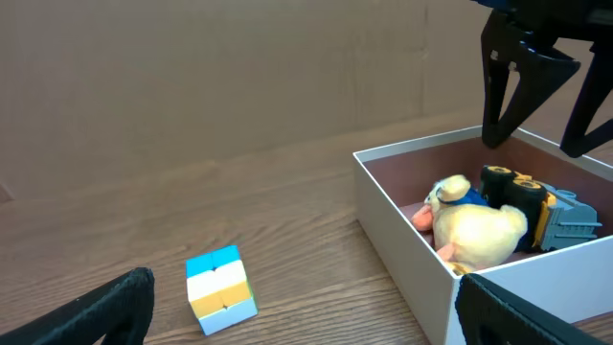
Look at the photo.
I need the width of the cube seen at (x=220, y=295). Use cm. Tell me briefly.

Approximately 4.8 centimeters.

